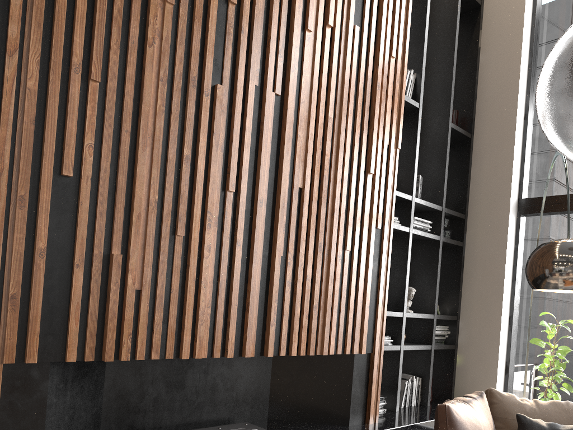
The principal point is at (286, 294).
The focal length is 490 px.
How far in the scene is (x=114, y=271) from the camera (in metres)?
2.34

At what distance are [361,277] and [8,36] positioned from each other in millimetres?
2518

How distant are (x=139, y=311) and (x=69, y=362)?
1.35ft

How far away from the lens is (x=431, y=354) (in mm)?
4627

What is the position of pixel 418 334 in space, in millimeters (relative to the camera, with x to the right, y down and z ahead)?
(1281, 385, 4741)

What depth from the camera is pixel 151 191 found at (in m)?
2.46

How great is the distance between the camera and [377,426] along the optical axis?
12.2ft

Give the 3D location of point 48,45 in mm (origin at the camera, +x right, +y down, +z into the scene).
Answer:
(-1034, -1084, 2131)

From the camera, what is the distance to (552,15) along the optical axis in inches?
187

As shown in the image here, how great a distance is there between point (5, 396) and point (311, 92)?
8.11ft

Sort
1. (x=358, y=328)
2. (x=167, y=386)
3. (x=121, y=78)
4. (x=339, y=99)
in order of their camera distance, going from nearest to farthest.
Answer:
(x=121, y=78)
(x=167, y=386)
(x=339, y=99)
(x=358, y=328)

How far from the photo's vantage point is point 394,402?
4295 millimetres

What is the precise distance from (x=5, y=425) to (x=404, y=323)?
3.15m

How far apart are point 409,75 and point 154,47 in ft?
8.63

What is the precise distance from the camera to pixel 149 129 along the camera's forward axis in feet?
8.05

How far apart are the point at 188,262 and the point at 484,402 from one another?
77.4 inches

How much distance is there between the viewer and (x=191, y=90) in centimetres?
259

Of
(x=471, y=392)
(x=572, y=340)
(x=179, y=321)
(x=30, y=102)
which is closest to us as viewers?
(x=30, y=102)

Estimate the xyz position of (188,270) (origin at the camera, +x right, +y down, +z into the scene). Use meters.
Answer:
(-0.53, -0.13, 2.63)

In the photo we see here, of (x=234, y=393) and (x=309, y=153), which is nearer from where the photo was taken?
(x=309, y=153)

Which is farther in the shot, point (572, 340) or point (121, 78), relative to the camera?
point (572, 340)

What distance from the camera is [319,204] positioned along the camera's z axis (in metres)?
3.30

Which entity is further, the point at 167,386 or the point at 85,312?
the point at 167,386
